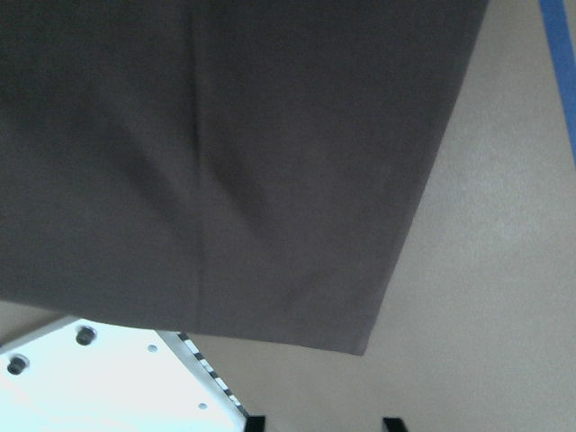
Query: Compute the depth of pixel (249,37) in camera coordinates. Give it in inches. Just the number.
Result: 7.2
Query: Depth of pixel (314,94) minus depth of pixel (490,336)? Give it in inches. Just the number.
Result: -3.1
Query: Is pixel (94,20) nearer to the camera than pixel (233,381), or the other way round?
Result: pixel (94,20)
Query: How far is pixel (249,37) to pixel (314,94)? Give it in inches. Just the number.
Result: 1.5
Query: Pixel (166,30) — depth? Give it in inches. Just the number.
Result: 7.1
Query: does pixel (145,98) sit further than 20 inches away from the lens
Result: no
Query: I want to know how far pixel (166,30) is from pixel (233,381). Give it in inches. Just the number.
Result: 9.1
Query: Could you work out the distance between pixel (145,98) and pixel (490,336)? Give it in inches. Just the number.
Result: 10.0
